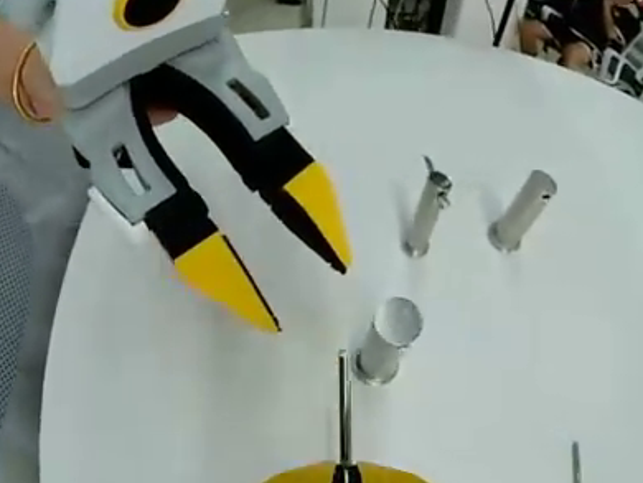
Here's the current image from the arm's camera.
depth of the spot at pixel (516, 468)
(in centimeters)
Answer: 14.0
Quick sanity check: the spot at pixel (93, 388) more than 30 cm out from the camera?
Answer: no
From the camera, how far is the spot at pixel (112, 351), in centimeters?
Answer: 18.0
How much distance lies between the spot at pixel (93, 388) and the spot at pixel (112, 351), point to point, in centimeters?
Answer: 2.7
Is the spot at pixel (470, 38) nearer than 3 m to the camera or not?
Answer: yes
